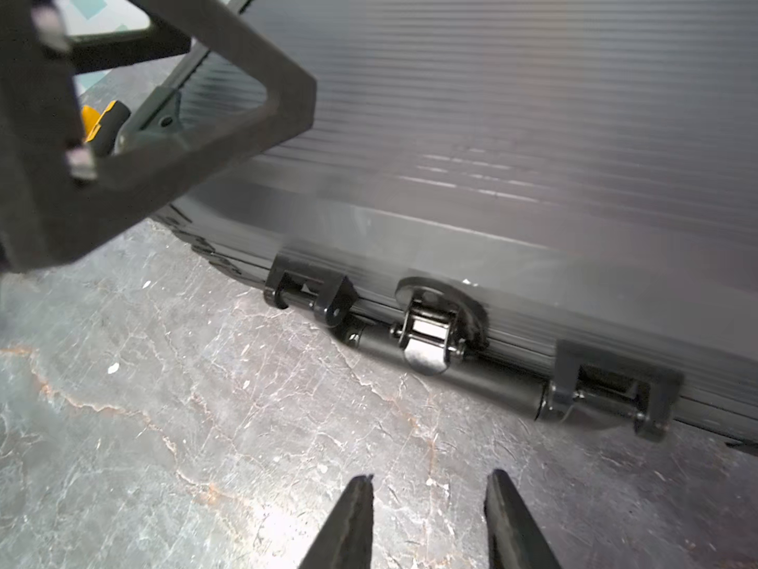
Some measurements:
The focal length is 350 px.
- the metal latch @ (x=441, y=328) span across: 3 cm
